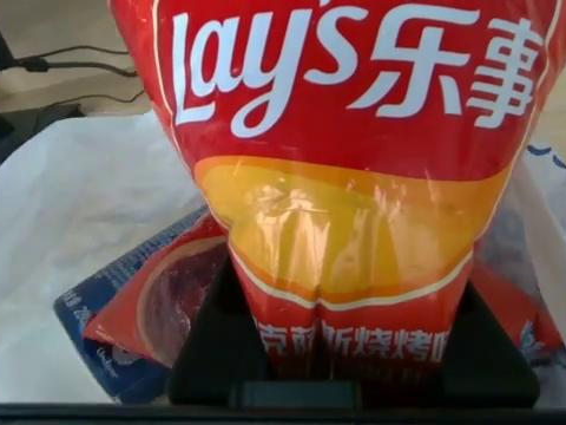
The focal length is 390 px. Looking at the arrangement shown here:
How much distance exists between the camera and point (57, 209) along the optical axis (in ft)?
0.494

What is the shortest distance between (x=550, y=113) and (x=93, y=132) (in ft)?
0.754

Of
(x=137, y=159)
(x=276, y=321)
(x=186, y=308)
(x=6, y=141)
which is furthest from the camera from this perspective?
(x=6, y=141)

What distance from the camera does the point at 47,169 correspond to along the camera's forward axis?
149 millimetres

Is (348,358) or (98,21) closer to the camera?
(348,358)

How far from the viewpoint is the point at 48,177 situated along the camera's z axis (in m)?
0.149

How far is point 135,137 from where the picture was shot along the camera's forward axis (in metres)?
0.176

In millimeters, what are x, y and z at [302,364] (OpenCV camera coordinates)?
(4, 28, 71)

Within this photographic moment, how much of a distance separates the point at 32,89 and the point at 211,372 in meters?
0.667

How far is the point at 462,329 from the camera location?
76 mm

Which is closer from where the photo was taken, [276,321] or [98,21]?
[276,321]

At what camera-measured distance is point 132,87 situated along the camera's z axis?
0.460 m

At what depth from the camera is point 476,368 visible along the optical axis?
68 mm

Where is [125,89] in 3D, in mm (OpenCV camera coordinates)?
(-187, -147, 463)

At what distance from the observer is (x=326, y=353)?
69 mm

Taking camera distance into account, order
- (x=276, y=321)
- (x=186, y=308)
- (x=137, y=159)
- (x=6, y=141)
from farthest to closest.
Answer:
(x=6, y=141), (x=137, y=159), (x=186, y=308), (x=276, y=321)

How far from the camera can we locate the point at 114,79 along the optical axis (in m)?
0.499

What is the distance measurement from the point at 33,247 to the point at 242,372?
0.373ft

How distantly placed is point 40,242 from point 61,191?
0.82 inches

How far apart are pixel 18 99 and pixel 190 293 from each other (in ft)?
2.043

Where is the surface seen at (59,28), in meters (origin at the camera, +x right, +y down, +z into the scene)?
(-0.294, -0.242, 0.514)

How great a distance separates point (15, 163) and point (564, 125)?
0.820ft

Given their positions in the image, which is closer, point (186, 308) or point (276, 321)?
point (276, 321)
